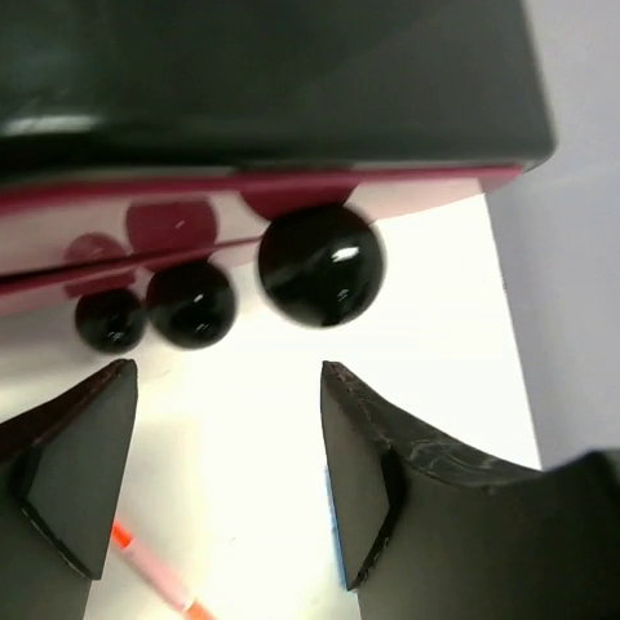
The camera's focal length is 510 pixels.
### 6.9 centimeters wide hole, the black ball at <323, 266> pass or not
yes

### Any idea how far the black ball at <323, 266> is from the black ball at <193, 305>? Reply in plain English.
From the black ball at <323, 266> to the black ball at <193, 305> it is 6.3 centimeters.

